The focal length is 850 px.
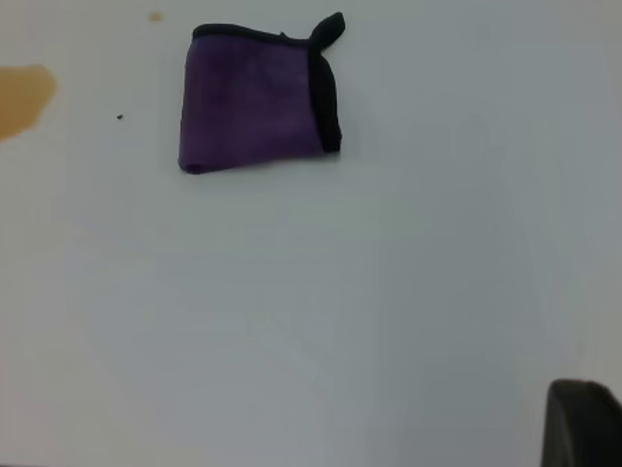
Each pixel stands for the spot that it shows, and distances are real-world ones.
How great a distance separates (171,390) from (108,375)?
1.50 inches

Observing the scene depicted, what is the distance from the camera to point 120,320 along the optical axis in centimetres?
51.2

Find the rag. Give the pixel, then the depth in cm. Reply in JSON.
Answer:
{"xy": [255, 104], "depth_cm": 57.0}

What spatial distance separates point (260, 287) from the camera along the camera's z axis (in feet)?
1.706

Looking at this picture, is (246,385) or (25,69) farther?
(25,69)

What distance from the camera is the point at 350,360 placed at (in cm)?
49.6

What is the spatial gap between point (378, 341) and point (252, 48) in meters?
0.229

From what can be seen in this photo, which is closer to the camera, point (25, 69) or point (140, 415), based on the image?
point (140, 415)

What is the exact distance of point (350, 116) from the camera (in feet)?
1.911

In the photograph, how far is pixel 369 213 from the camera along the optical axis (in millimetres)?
544

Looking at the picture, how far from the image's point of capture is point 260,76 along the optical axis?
0.581m

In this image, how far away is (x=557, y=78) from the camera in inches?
23.47

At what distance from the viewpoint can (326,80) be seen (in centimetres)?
58.4

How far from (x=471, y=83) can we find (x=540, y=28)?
0.074m

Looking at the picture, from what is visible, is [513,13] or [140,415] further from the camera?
[513,13]

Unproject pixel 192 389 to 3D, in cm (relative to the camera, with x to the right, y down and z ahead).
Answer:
(-6.8, 8.9, 49.0)

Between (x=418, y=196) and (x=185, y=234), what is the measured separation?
15.2 centimetres

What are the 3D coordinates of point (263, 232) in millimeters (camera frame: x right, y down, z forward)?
(-30, 0, 538)
